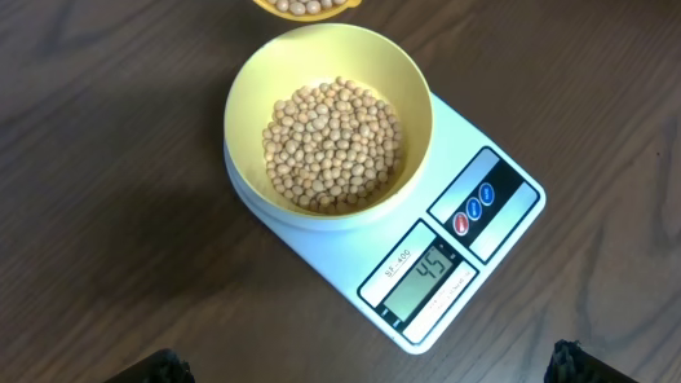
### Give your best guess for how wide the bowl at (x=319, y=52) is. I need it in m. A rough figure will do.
roughly 0.12m

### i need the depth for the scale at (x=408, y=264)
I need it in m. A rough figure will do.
roughly 0.29m

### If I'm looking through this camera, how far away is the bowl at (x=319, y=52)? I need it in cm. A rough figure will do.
roughly 27cm

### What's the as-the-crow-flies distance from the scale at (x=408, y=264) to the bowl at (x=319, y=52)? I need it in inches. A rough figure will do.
roughly 6in

